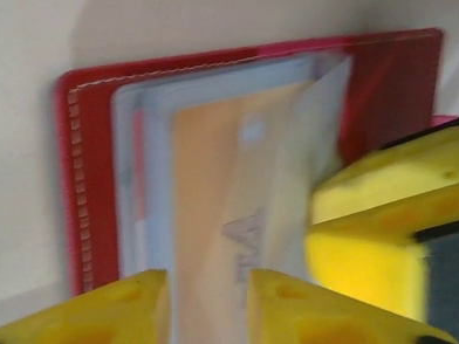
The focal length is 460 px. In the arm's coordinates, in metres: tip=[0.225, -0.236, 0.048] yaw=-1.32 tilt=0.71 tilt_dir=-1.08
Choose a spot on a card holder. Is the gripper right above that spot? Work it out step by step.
Card holder: pixel (89, 180)
Spot straight below the gripper: (135, 237)
Gap right in the picture: about -0.011 m
Gap up in the picture: about 0.018 m
Picture right, in the arm's axes = (cos(yaw), sin(yaw)) = (cos(-1.32), sin(-1.32)) = (0.248, -0.969)
Picture up, in the arm's axes = (-sin(yaw), cos(yaw)) = (0.969, 0.248)
Move = gap right * picture right + gap up * picture up = -0.011 * (0.248, -0.969) + 0.018 * (0.969, 0.248) = (0.015, 0.015) m
New position = tip + move = (0.225, -0.236) + (0.015, 0.015) = (0.240, -0.221) m
Length of the move = sqrt(0.015^2 + 0.015^2) = 0.021 m
Lined up (within 0.02 m)? 0.021 >= 0.02, so no
